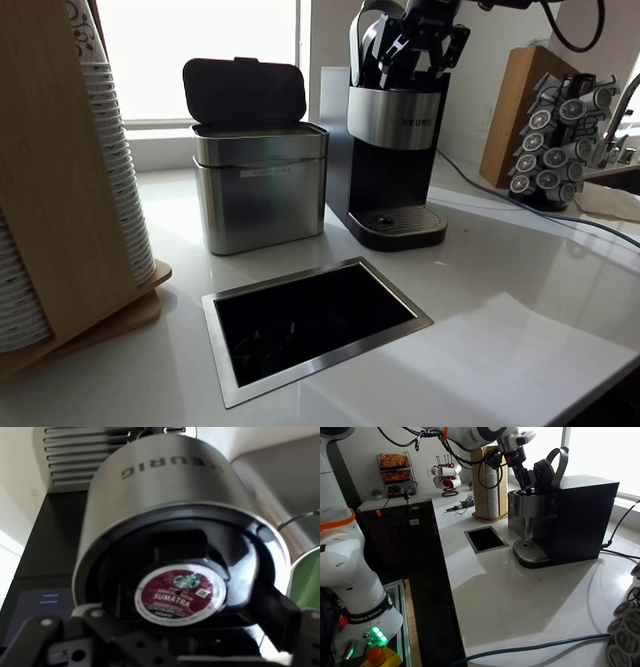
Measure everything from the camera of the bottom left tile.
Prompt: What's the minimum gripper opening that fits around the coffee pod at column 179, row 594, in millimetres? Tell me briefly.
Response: About 50 millimetres, judging by the image.

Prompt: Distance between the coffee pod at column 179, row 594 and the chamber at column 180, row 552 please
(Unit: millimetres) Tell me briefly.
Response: Just about 31 millimetres.

